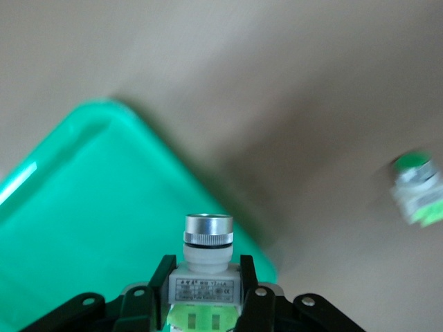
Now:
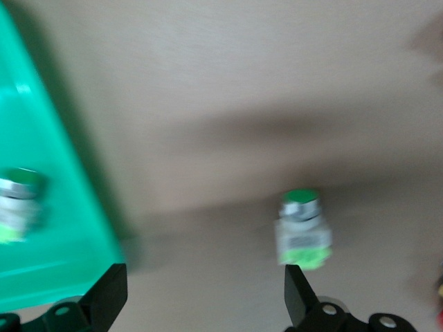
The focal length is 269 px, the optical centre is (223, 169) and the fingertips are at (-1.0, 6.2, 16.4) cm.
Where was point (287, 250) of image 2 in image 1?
[417, 210]
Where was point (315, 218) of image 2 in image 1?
[434, 175]
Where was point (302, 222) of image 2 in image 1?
[423, 183]
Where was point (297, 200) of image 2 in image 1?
[413, 165]
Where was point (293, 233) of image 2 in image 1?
[417, 194]
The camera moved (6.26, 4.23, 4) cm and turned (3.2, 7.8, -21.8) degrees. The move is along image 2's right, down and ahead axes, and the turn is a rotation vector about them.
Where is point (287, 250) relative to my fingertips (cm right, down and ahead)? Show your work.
In image 1: (417, 210)
Lens distortion: small
Corrected for the turn = (417, 210) rotated by (-3.2, -7.8, 21.8) degrees = (340, 280)
Shift in x = 340 - 287 = 53 px
Pixels from centre = 340 - 223 = 117 px
Depth = (focal length × move right - pixels from centre × move ahead) / shift = (269 × 6.26 - 117 × 4) / 53 = (1683.94 - 468) / 53 = 1215.94 / 53 = 22.9 cm
Right of the camera = (x - centre x) × depth / focal length = (287 - 223) × 22.9 / 269 = 5.4 cm
Down from the camera = (y - centre y) × depth / focal length = (250 - 169) × 22.9 / 269 = 6.9 cm
From the fingertips = (right, down, depth) - fingertips = (5.4, 6.9, 22.9) - (-1.0, 6.2, 16.4) = (6.4, 0.7, 6.5) cm
Between the fingers? no
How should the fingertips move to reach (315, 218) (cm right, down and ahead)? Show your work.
In image 1: (434, 175)
Lens distortion: small
Corrected for the turn = (434, 175) rotated by (-3.2, -7.8, 21.8) degrees = (365, 254)
Shift in x = 365 - 315 = 50 px
Pixels from centre = 365 - 223 = 142 px
Depth = (focal length × move right - pixels from centre × move ahead) / shift = (269 × 6.26 - 142 × 4) / 50 = (1683.94 - 568) / 50 = 1115.94 / 50 = 22.3 cm
Right of the camera = (x - centre x) × depth / focal length = (315 - 223) × 22.3 / 269 = 7.6 cm
Down from the camera = (y - centre y) × depth / focal length = (218 - 169) × 22.3 / 269 = 4.1 cm
From the fingertips = (right, down, depth) - fingertips = (7.6, 4.1, 22.3) - (-1.0, 6.2, 16.4) = (8.6, -2.1, 5.9) cm
Between the fingers? no
